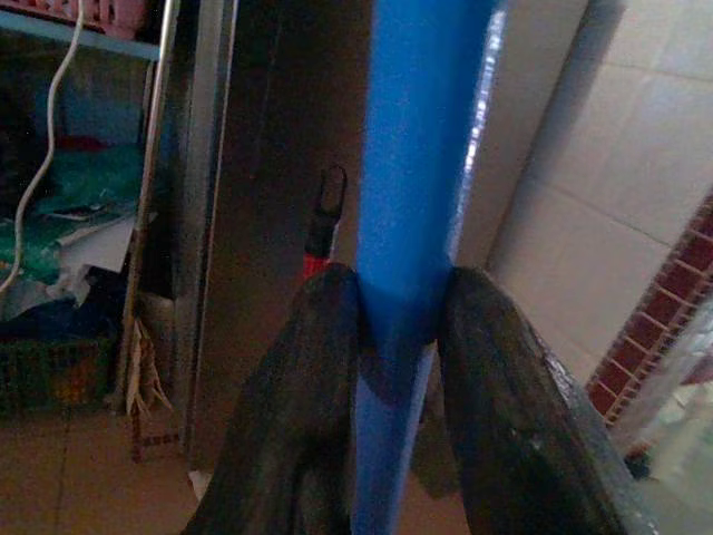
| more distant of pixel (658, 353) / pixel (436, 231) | pixel (658, 353) |
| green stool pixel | Not found. |
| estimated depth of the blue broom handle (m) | 0.074 |
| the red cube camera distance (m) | Can't see any red cube. |
